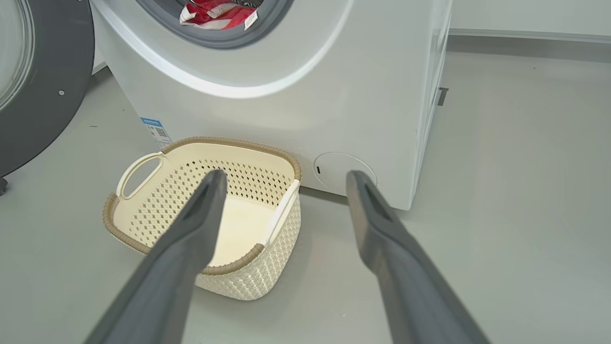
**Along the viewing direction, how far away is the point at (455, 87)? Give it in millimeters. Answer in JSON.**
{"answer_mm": 815}

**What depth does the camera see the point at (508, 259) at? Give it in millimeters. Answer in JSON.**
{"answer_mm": 472}

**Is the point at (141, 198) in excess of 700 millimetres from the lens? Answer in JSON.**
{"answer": false}

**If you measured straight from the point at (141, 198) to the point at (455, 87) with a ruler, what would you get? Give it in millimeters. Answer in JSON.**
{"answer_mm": 780}

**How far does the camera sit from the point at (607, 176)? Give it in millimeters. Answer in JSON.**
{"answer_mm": 556}

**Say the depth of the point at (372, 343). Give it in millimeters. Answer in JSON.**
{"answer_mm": 407}

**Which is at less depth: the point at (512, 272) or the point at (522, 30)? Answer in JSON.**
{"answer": "point at (512, 272)"}

